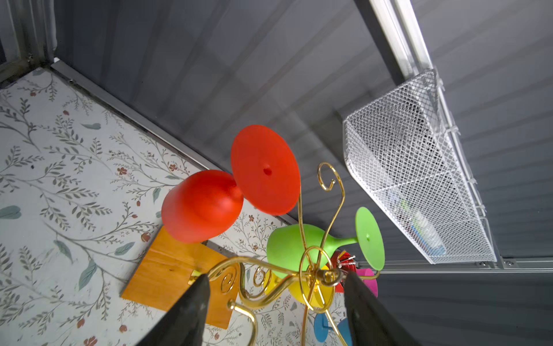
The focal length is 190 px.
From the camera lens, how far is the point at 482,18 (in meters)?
0.218

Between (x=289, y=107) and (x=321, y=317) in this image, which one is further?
(x=321, y=317)

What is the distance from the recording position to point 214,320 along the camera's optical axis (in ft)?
1.291

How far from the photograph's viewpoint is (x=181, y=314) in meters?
0.068

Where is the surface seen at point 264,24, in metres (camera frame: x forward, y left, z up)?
(0.266, 0.017, 0.191)

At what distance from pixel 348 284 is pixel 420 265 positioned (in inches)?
36.25

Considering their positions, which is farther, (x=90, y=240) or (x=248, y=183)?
(x=90, y=240)

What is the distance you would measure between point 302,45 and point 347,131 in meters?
0.131

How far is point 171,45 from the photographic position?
31.4cm

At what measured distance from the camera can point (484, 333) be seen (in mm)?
591

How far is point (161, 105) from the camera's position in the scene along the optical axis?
1.373 ft

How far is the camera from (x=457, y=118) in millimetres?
309

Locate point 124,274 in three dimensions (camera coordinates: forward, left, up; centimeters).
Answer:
(33.4, 26.4, -16.4)

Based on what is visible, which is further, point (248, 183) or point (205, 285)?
point (248, 183)

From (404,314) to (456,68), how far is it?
33.19 inches

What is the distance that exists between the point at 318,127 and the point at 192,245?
0.343 m

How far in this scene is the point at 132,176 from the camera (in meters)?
0.385

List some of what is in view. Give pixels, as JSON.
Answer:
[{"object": "red glass", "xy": [203, 206]}]
